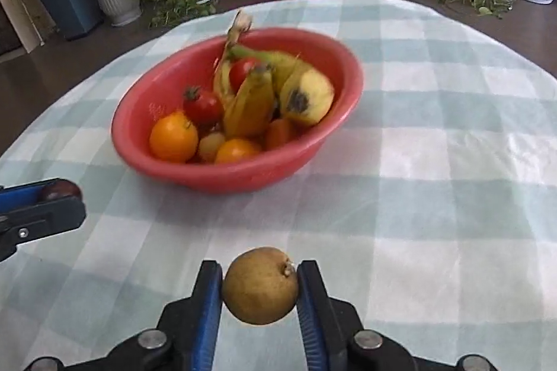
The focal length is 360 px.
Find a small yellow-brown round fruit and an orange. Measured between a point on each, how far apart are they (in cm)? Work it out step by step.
Small yellow-brown round fruit: at (261, 288), depth ≈ 9.2 cm
Orange: at (241, 146), depth ≈ 24.9 cm
Difference in the image plane ≈ 5.2 cm
Depth difference = 24.9 - 9.2 = 15.7 cm
Straight-line distance = √(difference in the image plane² + depth difference²) = √(5.2² + 15.7²) = 16.5 cm
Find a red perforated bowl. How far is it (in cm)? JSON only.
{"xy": [155, 95], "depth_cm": 31.1}
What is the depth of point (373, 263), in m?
0.204
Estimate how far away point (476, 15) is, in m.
1.322
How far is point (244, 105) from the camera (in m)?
0.233
